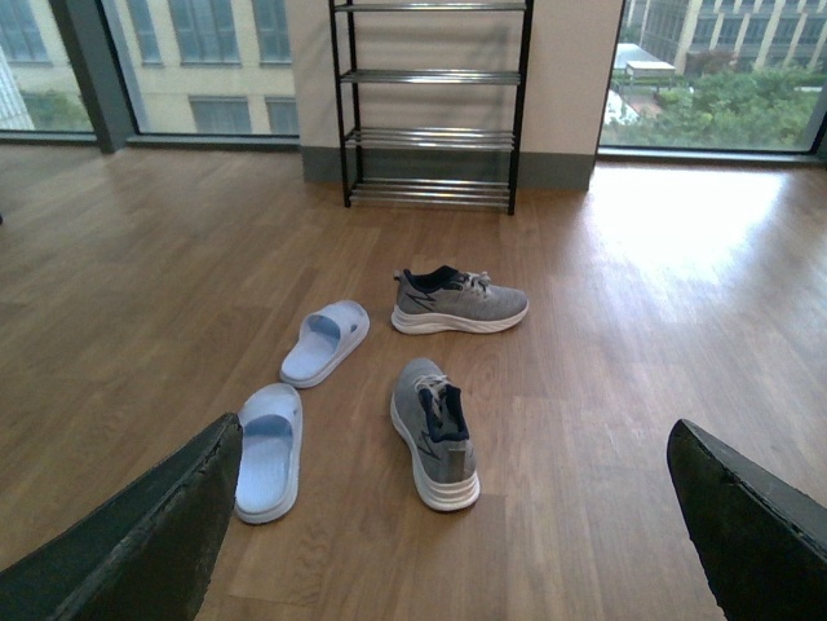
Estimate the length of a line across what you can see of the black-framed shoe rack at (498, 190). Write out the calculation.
Real span ≈ 55.4 cm
Opposite edges: (337, 107), (523, 107)
Apparent span = 523 - 337 = 186 px
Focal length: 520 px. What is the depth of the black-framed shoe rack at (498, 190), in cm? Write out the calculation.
Distance from the camera = focal length × real span / apparent span = 520 × 55.4 / 186 = 154.9 cm
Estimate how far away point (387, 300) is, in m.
1.10
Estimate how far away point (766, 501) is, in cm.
7.6
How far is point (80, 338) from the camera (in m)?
1.00
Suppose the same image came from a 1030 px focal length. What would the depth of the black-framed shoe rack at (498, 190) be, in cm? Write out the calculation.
Distance from the camera = focal length × real span / apparent span = 1030 × 55.4 / 186 = 306.8 cm
